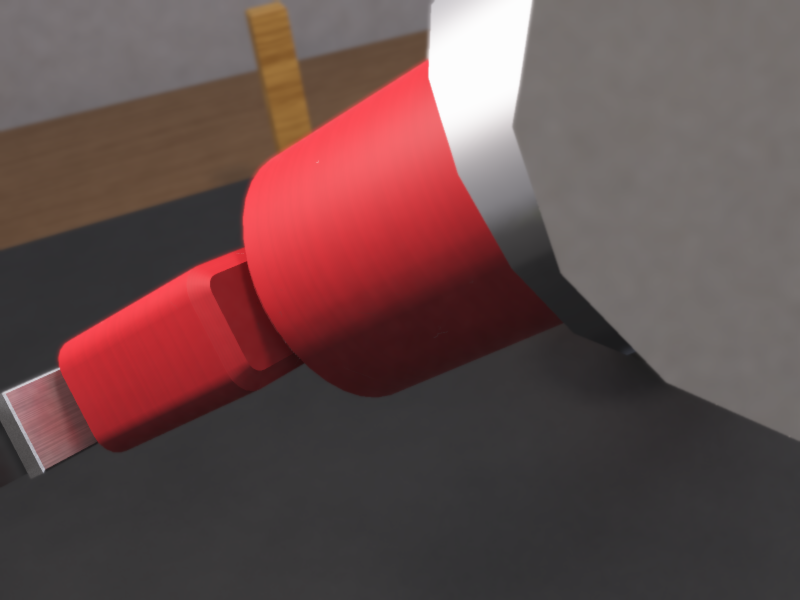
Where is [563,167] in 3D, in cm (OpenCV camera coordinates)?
(2.3, -1.9, 15.6)

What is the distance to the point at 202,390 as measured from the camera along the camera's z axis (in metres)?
0.233

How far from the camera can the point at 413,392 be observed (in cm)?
55.0

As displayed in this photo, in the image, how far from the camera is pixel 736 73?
0.142 meters

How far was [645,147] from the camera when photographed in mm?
151

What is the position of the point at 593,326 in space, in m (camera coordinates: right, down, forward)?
(0.035, 0.005, 0.198)

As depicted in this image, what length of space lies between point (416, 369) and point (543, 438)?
281 millimetres

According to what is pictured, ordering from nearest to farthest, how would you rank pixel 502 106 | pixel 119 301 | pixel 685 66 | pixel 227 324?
pixel 685 66 < pixel 502 106 < pixel 227 324 < pixel 119 301

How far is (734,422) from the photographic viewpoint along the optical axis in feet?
1.626

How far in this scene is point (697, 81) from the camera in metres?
0.144

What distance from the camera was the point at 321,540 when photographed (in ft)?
1.543

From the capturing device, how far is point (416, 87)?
21.5cm

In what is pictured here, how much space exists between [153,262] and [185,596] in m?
0.303

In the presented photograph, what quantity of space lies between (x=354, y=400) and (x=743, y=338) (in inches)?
15.69

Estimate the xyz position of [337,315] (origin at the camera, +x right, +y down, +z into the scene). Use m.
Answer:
(-0.013, 0.003, 0.226)

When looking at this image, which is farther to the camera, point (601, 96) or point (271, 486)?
point (271, 486)

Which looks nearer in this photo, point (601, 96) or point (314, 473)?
point (601, 96)

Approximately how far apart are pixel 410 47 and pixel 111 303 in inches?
91.92

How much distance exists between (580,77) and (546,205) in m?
0.020

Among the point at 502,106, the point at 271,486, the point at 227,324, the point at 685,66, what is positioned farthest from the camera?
the point at 271,486

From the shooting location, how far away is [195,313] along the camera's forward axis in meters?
0.227

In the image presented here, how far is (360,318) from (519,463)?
0.934 ft

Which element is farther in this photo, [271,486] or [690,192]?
[271,486]
